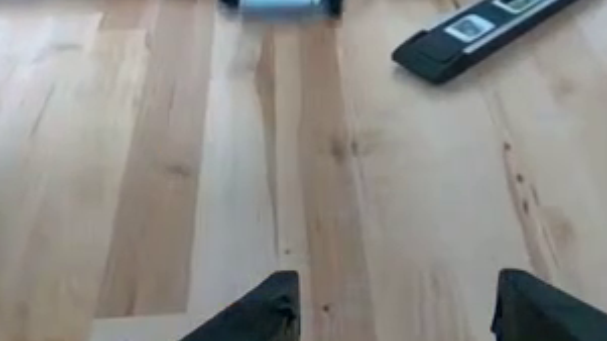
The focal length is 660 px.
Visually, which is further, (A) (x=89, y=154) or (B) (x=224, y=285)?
(A) (x=89, y=154)

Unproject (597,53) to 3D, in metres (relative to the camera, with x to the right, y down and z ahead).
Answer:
(0.203, -0.081, 0.438)

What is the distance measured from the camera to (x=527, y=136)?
0.38 meters

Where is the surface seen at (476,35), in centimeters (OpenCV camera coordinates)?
(11.7, -9.1, 43.7)

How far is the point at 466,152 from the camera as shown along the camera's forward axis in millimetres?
375

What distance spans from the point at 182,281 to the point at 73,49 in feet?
0.77

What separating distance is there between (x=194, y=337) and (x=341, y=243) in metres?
0.26

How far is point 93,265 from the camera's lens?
0.34 m

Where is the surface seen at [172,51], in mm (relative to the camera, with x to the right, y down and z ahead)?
(-92, -84, 470)

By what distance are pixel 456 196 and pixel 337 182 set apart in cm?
6.6

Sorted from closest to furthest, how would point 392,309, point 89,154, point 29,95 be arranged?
point 392,309, point 89,154, point 29,95

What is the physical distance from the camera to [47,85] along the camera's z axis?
0.45 metres

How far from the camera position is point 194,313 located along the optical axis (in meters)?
0.31

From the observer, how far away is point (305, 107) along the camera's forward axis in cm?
41.5

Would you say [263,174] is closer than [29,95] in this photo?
Yes

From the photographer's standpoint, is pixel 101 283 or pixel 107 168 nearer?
pixel 101 283

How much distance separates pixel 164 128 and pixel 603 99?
10.87 inches

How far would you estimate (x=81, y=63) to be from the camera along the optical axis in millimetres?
466

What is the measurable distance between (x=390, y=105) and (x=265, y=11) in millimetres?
214

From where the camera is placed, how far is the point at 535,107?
1.312 feet

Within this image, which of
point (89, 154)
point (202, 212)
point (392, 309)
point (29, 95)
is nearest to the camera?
point (392, 309)

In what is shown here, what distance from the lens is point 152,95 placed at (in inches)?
17.07

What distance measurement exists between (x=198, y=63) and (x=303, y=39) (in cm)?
7.6
